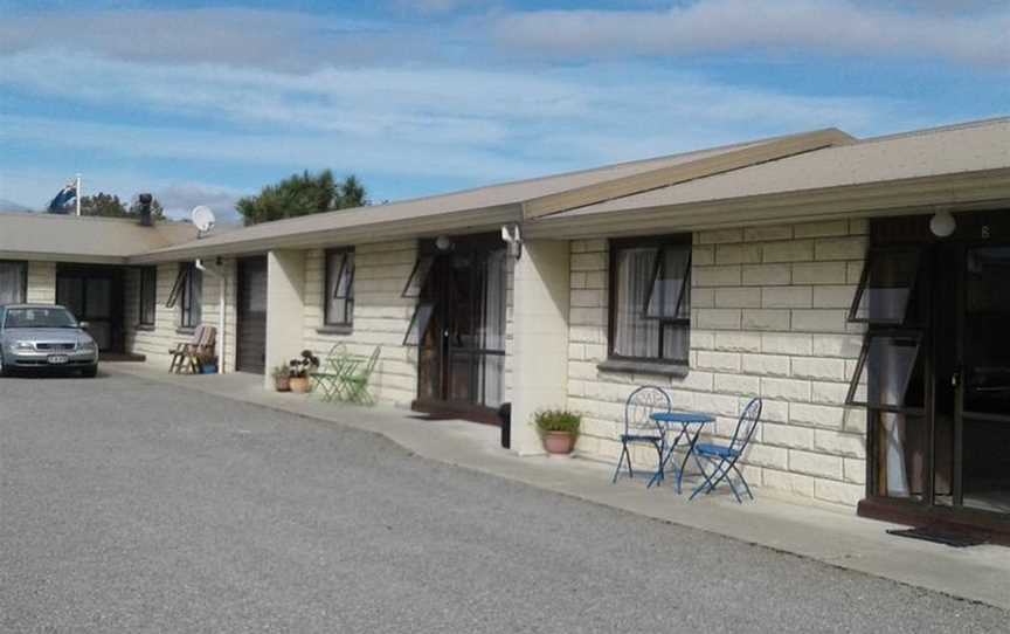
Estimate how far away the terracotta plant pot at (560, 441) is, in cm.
1167.2
